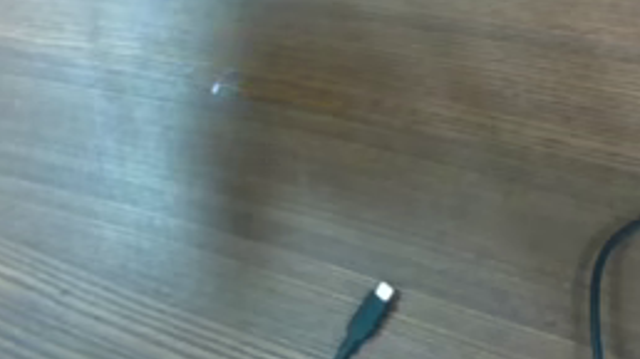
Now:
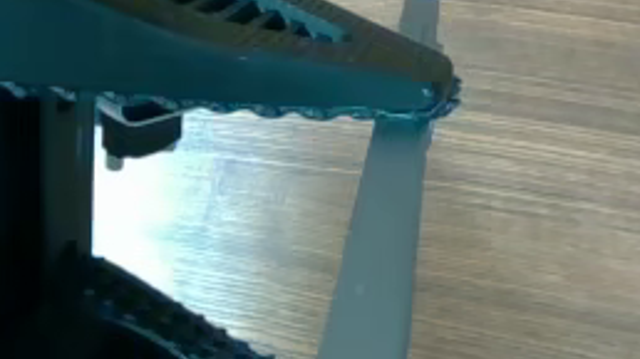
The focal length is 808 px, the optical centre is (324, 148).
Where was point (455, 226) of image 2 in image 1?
out of view
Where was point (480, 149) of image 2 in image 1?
out of view
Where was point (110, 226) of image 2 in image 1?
out of view
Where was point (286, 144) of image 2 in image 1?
out of view
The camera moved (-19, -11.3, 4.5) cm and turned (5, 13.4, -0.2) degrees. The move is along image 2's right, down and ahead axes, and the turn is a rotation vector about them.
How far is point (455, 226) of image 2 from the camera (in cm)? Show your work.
In image 1: out of view, so can't triangulate
Depth by eye ≈ 41.7 cm
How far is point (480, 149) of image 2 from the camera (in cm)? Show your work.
In image 1: out of view, so can't triangulate
Depth by eye ≈ 43.0 cm
